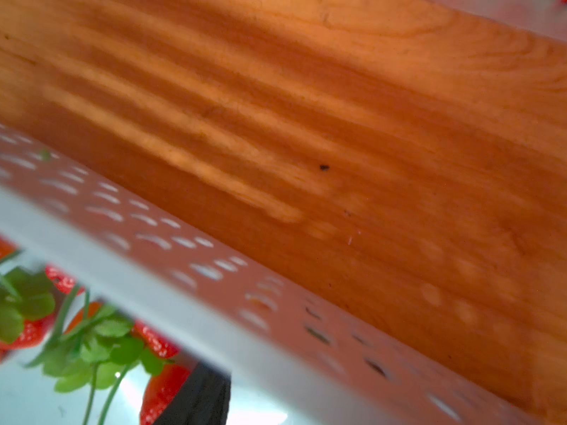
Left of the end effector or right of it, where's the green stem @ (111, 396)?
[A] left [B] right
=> [A]
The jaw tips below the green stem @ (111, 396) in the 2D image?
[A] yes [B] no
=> [B]
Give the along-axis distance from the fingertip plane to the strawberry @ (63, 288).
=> 1.7 centimetres.
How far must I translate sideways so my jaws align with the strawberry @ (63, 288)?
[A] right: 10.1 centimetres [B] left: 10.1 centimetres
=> [B]
